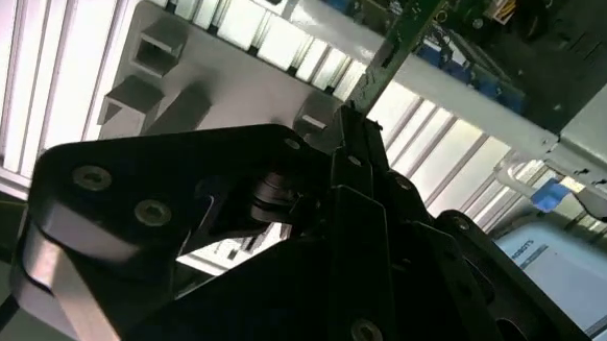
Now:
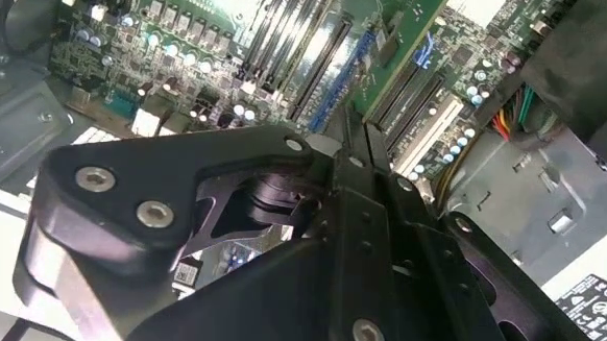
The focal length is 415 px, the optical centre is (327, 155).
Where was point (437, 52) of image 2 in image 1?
out of view
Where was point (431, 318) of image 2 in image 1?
on the gripper
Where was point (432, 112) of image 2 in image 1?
out of view
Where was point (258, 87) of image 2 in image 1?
out of view
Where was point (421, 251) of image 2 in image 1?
on the gripper
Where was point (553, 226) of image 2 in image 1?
out of view
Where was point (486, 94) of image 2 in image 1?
out of view
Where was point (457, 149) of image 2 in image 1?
out of view
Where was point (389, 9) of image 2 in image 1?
out of view
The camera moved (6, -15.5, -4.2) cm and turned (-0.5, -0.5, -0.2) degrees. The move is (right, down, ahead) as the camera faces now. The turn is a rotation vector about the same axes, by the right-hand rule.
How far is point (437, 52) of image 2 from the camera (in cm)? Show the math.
In image 1: out of view, so can't triangulate
Estimated depth ≈ 30.2 cm
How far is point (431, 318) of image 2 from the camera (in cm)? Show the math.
In image 1: it moves with the camera, so can't triangulate
Estimated depth ≈ 8.3 cm
